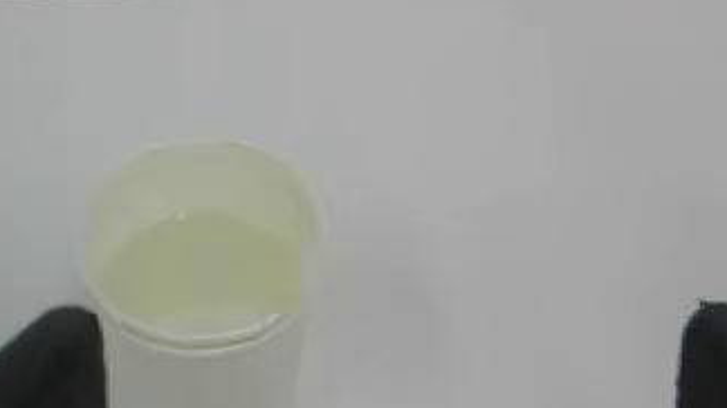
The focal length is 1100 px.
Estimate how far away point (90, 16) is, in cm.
51.1
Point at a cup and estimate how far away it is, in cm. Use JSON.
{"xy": [200, 234], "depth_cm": 34.1}
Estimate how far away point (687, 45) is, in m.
0.532
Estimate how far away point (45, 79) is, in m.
0.475
